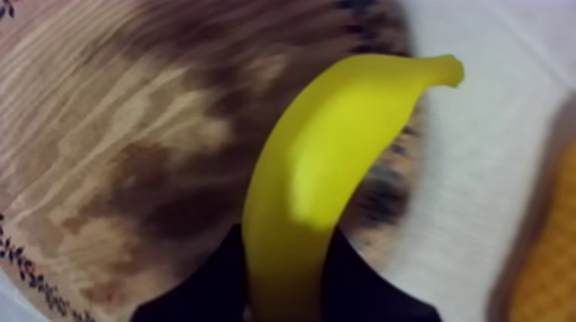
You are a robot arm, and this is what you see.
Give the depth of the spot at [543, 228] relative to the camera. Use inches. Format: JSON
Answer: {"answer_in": 7.7}
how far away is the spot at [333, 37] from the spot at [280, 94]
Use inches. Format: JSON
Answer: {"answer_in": 1.5}
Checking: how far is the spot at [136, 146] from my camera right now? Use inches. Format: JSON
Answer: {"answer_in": 6.4}
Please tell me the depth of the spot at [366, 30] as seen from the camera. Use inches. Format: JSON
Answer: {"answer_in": 6.1}
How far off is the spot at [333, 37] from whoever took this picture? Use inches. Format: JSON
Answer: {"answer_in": 6.1}
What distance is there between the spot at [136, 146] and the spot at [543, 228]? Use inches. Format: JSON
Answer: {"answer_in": 10.9}
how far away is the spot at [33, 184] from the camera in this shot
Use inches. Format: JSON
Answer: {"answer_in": 6.3}
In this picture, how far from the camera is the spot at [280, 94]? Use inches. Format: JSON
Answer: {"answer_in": 6.4}
